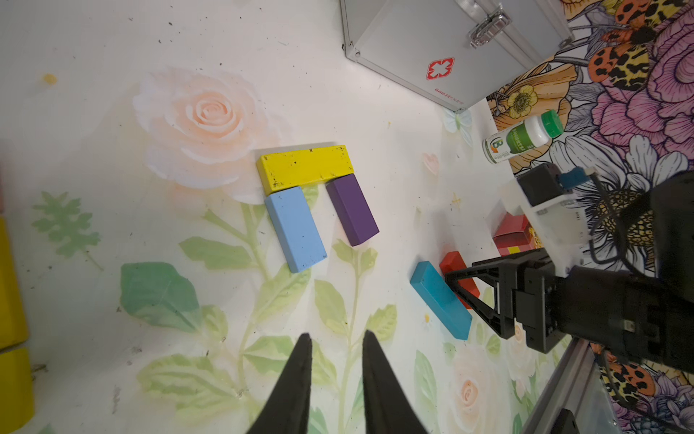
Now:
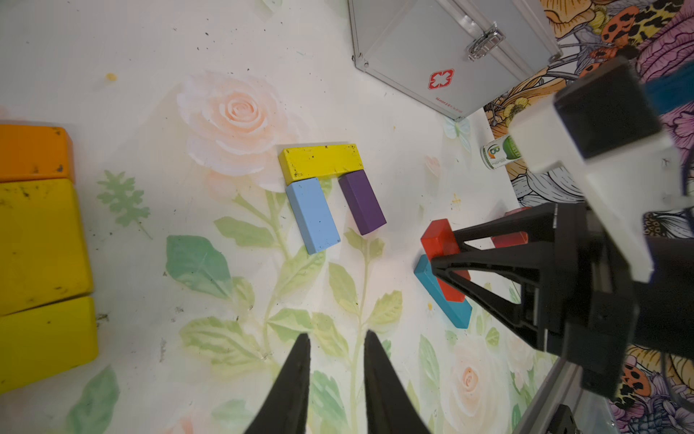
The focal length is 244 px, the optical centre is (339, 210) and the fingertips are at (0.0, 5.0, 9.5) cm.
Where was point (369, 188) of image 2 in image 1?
[360, 194]
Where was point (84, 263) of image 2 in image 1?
[10, 308]
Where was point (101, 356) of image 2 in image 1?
[37, 415]
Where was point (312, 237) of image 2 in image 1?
[294, 255]
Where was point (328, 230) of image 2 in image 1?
[313, 245]
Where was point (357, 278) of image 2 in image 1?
[346, 294]
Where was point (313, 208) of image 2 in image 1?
[296, 222]
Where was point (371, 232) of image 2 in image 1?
[362, 243]
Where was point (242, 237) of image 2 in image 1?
[213, 259]
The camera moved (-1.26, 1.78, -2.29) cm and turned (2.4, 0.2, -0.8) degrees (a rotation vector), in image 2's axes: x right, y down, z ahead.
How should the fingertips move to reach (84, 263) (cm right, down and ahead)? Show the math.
Match in image 1: (10, 308)
Lens distortion: small
Without the rotation = (10, 308) rotated by (-2.4, -0.2, 0.8) degrees = (0, 316)
Disparity in x = 0 - 84 = -84 px
Pixels from centre = 0 - 339 = -339 px
Depth = (focal length * move right - pixels from centre * move ahead) / disparity = (244 * (-1.26) - (-339) * (-2.29)) / (-84) = (-307.44 - 776.31) / (-84) = -1083.75 / (-84) = 12.9 cm
Right of the camera ~ -13.6 cm
Down from the camera ~ 2.7 cm
Offset = (right, down, depth) - fingertips = (-13.6, 2.7, 12.9) - (0.0, 5.0, 9.5) = (-13.6, -2.3, 3.4) cm
Is that point where the fingertips would close? no
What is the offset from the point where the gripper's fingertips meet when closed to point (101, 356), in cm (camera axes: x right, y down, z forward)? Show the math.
Match in image 1: (37, 415)
Lens distortion: small
Without the rotation = (37, 415) rotated by (-2.4, -0.2, 0.8) degrees = (21, 430)
Disparity in x = 21 - 101 = -80 px
Pixels from centre = 21 - 339 = -318 px
Depth = (focal length * move right - pixels from centre * move ahead) / disparity = (244 * (-1.26) - (-318) * (-2.29)) / (-80) = (-307.44 - 728.22) / (-80) = -1035.66 / (-80) = 12.9 cm
Right of the camera ~ -12.7 cm
Down from the camera ~ 7.2 cm
Offset = (right, down, depth) - fingertips = (-12.7, 7.2, 12.9) - (0.0, 5.0, 9.5) = (-12.7, 2.2, 3.4) cm
Is that point where the fingertips would close? no
